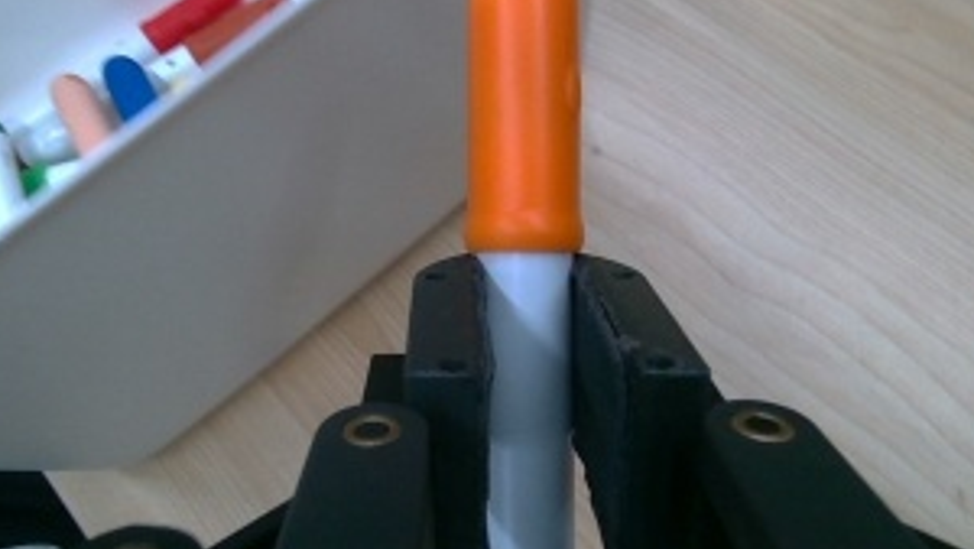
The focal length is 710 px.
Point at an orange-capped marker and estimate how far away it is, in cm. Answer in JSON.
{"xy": [524, 102], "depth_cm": 9.2}
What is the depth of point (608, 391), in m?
0.08
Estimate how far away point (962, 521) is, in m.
0.22
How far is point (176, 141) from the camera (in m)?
0.13
